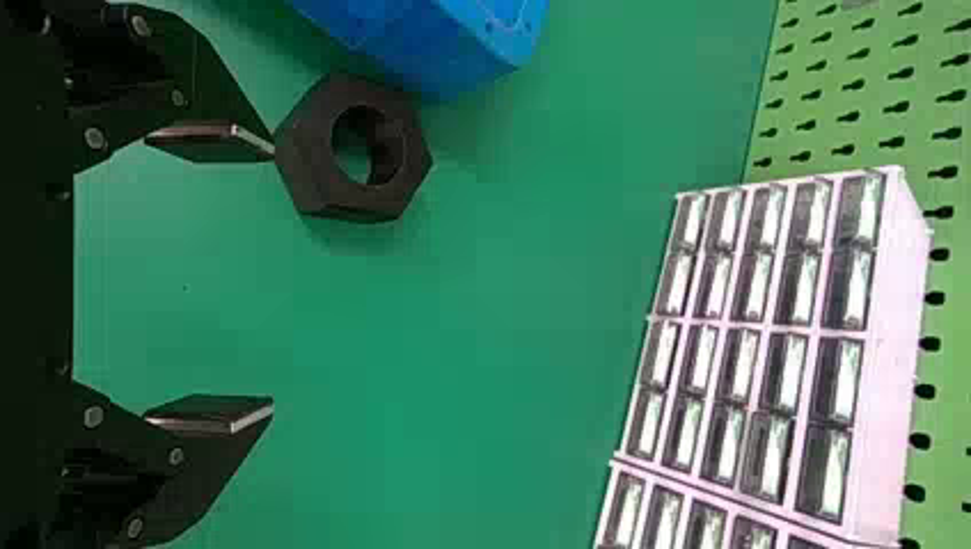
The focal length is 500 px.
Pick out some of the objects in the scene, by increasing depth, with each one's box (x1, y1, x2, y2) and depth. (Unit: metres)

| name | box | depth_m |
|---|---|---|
| blue plastic object | [291, 0, 547, 101] | 0.312 |
| black hexagonal nut | [275, 73, 433, 222] | 0.319 |
| green pegboard | [747, 0, 971, 549] | 0.663 |

